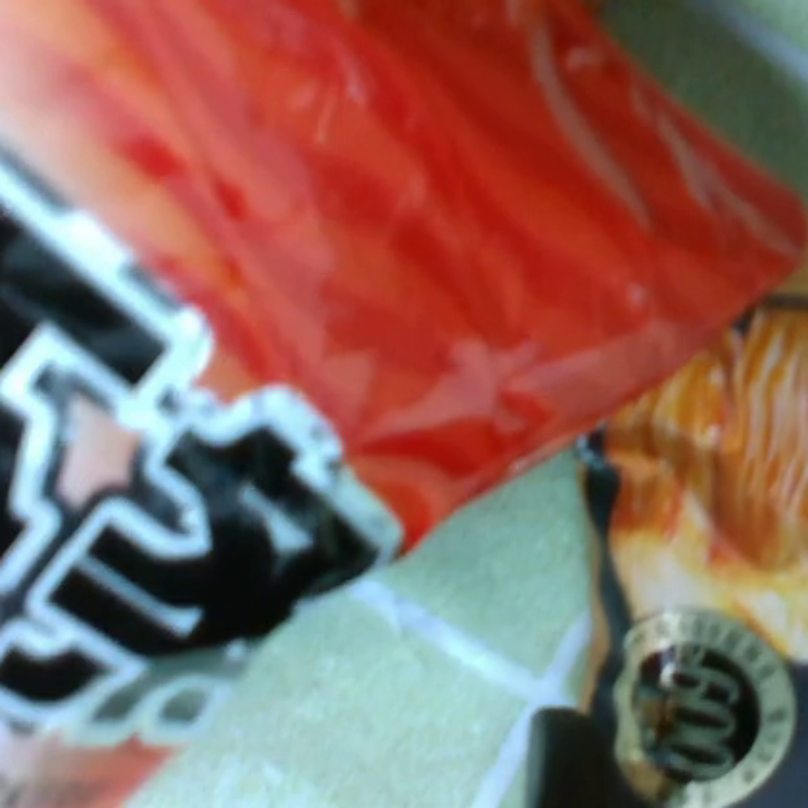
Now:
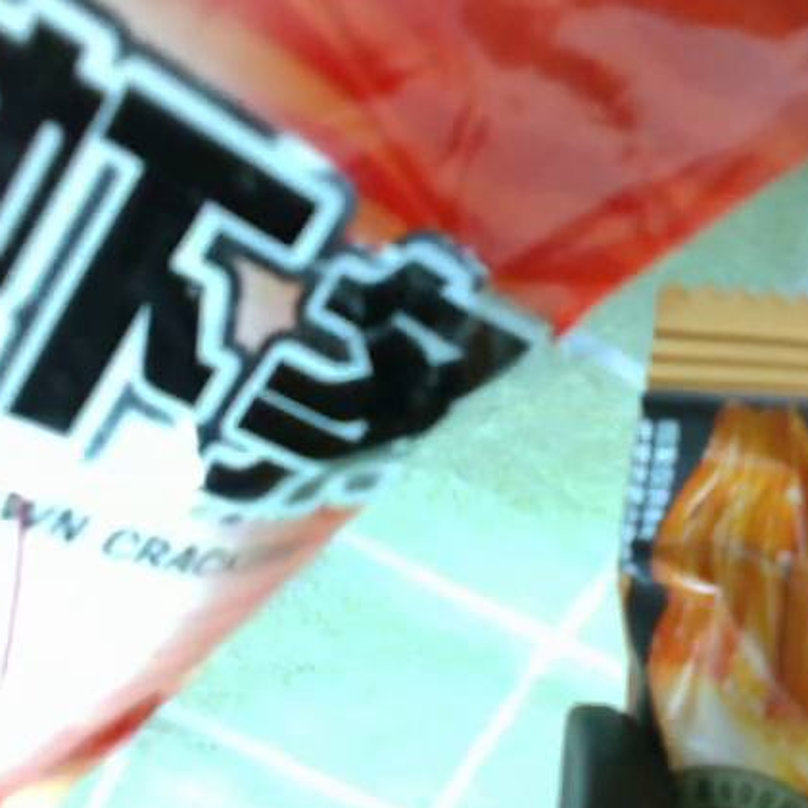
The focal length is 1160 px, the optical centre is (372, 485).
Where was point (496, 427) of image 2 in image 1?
[320, 677]
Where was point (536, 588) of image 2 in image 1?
out of view
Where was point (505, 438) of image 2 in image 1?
[330, 690]
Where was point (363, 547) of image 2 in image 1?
out of view
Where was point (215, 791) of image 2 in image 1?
out of view
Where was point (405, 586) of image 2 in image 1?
out of view
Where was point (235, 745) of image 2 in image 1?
out of view
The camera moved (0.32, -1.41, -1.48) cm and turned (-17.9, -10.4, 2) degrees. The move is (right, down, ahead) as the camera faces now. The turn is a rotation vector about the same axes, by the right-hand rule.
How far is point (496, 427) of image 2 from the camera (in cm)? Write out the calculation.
In image 1: (320, 677)
Lens distortion: small
Corrected for the turn = (320, 677) rotated by (17.9, 10.4, -2) degrees = (534, 309)
Disparity in y = 309 - 427 = -118 px
Pixels from centre = 309 - 485 = -176 px
Depth = (focal length × move down - pixels from centre × move ahead) / disparity = (1160 × (-1.41) - (-176) × (-1.48)) / (-118) = (-1635.6 - 260.48) / (-118) = -1896.08 / (-118) = 16.1 cm
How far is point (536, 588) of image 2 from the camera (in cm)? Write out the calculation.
In image 1: out of view, so can't triangulate
Depth by eye ≈ 16.9 cm
